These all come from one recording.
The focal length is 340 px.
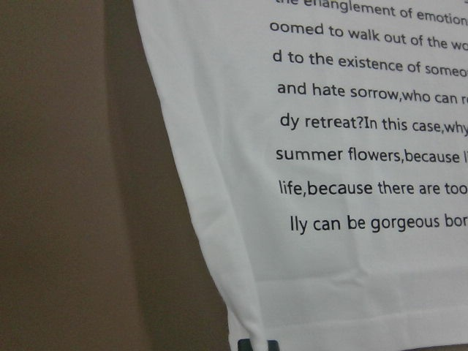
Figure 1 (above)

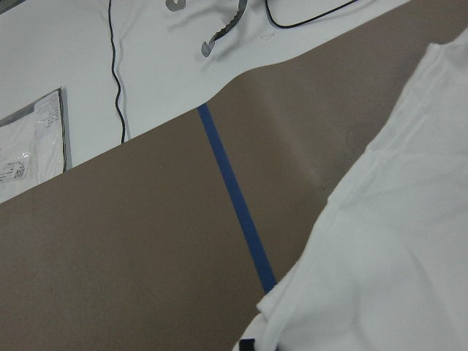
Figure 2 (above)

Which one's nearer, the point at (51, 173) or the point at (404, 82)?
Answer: The point at (404, 82)
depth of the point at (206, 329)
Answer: 24 centimeters
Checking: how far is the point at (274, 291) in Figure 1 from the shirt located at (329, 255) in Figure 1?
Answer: 4 centimeters
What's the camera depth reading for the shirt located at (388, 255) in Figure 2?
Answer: 21 centimeters
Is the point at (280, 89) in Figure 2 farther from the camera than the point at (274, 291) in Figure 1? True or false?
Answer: True
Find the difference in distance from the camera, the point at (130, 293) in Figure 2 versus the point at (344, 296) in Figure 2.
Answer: 6 centimeters
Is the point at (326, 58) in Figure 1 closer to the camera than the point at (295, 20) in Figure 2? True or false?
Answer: True
